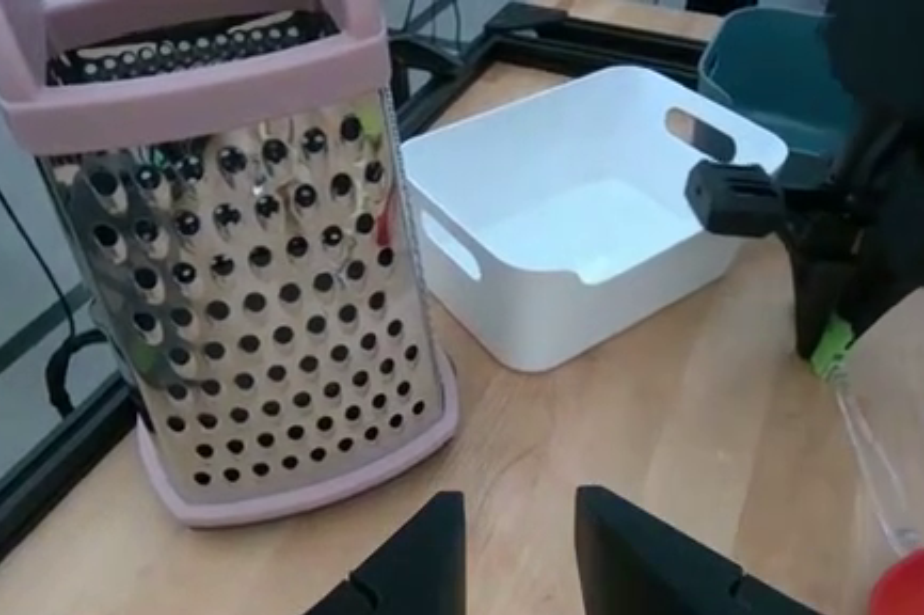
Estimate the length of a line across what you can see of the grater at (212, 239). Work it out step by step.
True size ≈ 10.7 cm
Endpoints: (80, 266), (404, 202)
Size in the image = sqrt((404 - 80)^2 + (266 - 202)^2) = 330 px
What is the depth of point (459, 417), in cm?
36.7
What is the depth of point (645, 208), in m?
0.475
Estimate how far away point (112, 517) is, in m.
0.330
